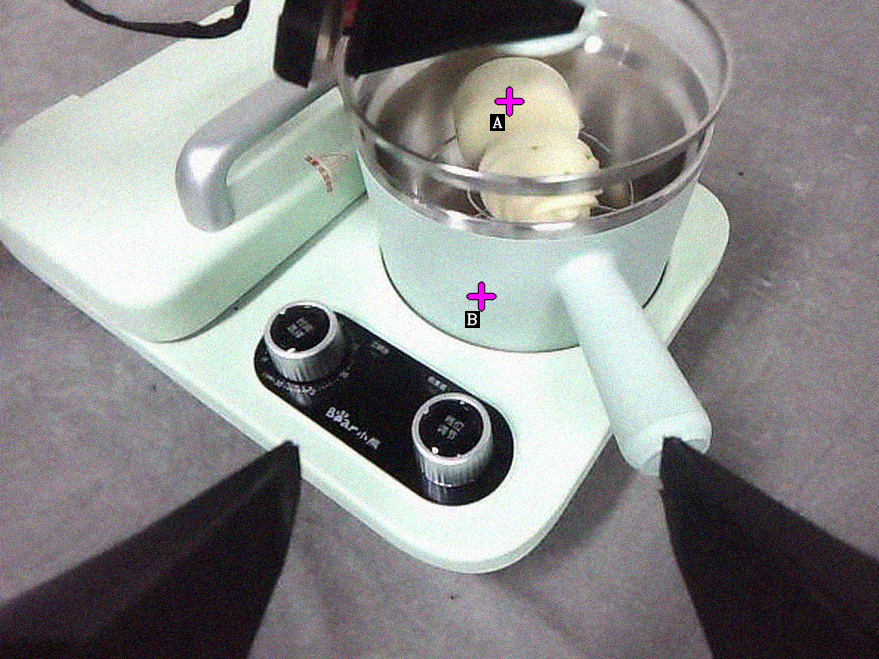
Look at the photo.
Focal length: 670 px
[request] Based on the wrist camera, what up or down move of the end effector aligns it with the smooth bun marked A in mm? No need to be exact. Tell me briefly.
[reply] 46 mm up.
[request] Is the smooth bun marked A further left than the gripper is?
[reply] No.
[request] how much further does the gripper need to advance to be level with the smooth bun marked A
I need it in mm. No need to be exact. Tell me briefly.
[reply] About 226 mm.
